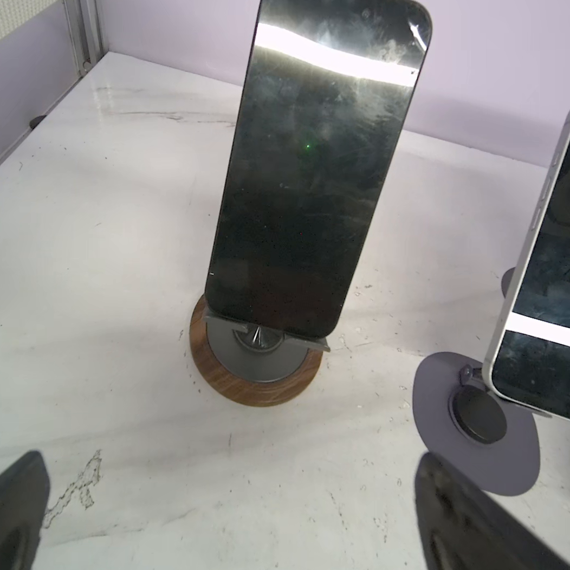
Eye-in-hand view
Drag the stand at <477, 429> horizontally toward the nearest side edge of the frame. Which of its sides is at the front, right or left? right
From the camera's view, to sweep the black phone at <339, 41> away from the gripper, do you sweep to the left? no
